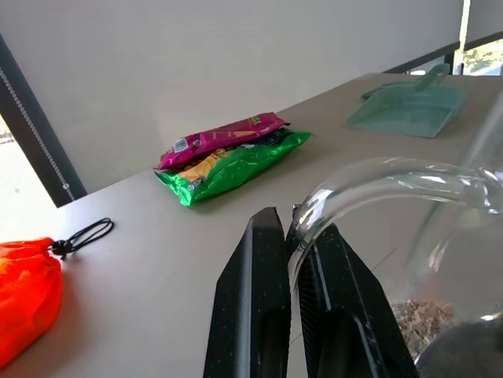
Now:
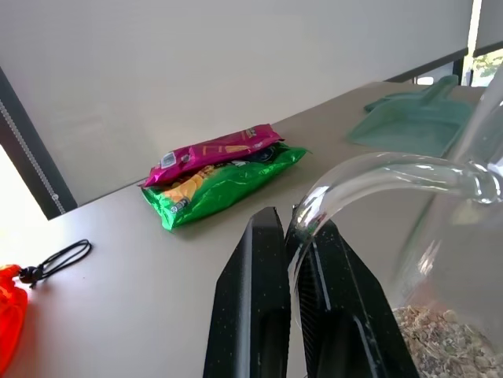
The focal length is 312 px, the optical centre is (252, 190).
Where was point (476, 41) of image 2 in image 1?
[466, 36]
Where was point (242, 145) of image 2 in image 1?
[249, 130]
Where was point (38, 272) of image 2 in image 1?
[69, 244]
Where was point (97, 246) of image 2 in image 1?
[118, 223]
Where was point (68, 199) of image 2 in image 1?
[78, 188]
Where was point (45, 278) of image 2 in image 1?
[74, 251]
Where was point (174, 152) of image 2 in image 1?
[186, 138]
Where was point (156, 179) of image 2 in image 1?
[170, 162]
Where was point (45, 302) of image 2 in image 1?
[77, 270]
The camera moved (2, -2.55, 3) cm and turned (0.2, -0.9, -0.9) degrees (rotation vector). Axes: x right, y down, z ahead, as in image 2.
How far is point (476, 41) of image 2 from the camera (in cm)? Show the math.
Same point in image 1: (466, 36)
Lens distortion: small
Without the rotation = (466, 36) rotated by (-0.2, 0.9, 0.9) degrees = (475, 39)
Parallax in y = 39 − 41 = -2 px, too small to triangulate
Depth ≈ 117.6 cm
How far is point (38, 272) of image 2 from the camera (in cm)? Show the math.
Same point in image 1: (69, 244)
Lens distortion: small
Without the rotation = (69, 244) rotated by (-0.2, 0.9, 0.9) degrees = (75, 242)
Parallax in x = 75 − 38 = 37 px
Pixels from centre = 75 − 252 = -177 px
Depth = (focal length × move right − pixels from centre × move ahead) ÷ parallax = (312 × 2 − (-177) × 3) ÷ 37 = (624 − (-531)) ÷ 37 = 1155 ÷ 37 = 31.2 cm
